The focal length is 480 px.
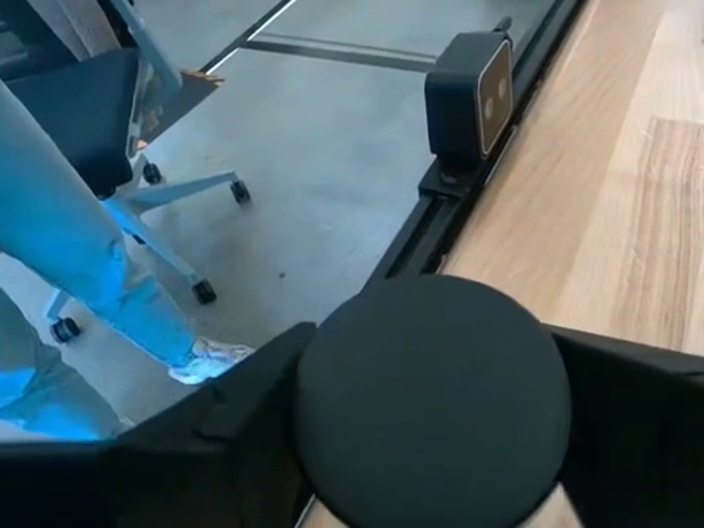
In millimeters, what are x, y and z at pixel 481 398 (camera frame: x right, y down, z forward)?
(21, 21, 75)

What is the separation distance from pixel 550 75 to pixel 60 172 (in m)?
0.695

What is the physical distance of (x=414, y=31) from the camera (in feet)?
6.508

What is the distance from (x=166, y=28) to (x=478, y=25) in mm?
1580

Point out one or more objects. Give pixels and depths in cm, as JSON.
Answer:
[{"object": "black round cap", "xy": [427, 389], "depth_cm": 7.7}]

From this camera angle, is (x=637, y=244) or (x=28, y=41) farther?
(x=28, y=41)

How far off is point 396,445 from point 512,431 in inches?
0.71

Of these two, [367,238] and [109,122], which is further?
[367,238]

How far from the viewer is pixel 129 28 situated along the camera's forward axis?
1.037 metres

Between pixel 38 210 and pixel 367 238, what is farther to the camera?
pixel 367 238

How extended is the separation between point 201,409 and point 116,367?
4.297ft

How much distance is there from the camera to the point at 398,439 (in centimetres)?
7.4

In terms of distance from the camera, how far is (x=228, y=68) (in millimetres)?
2081

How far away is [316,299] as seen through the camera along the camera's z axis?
4.032ft

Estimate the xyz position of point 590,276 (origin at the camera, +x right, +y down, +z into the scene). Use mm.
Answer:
(101, 5, 196)

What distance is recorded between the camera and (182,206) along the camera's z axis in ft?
5.142

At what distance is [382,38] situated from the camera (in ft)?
6.555

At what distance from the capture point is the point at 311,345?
0.276 feet
